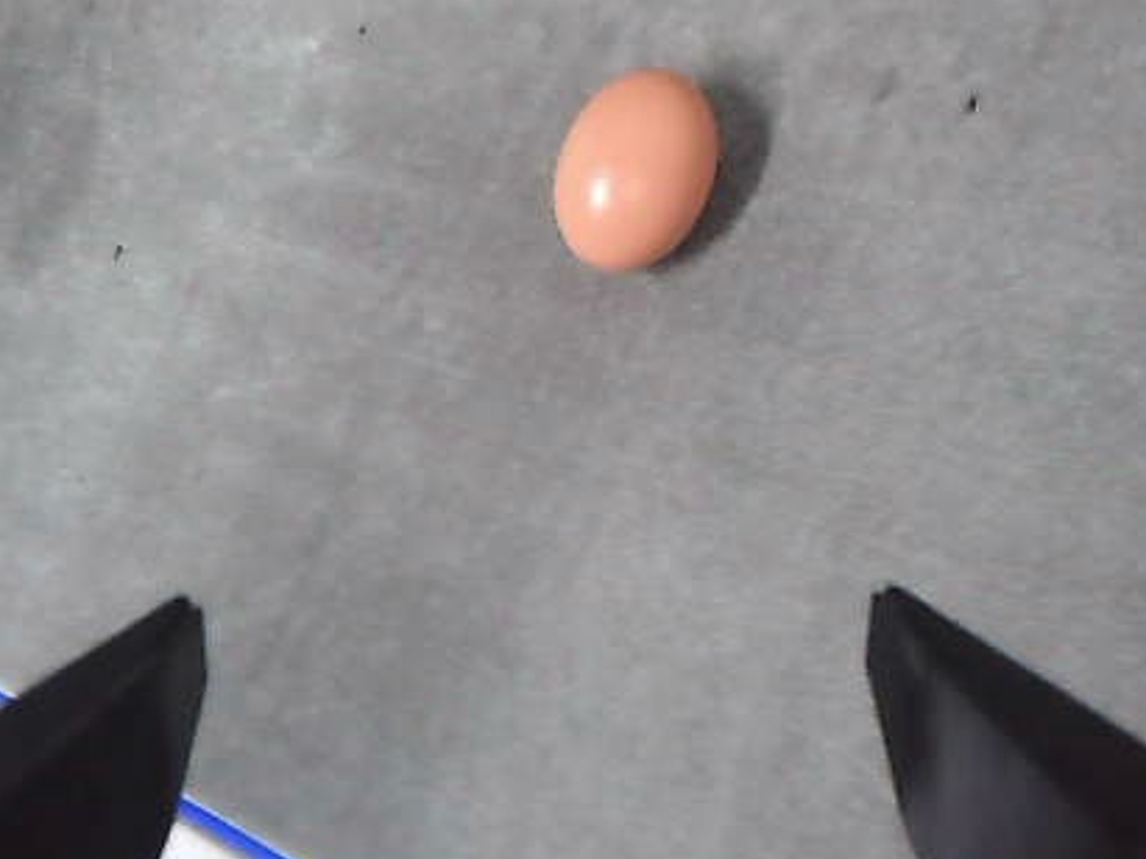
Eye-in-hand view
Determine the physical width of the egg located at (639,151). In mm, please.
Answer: 41 mm
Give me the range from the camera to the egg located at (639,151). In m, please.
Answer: 0.334 m
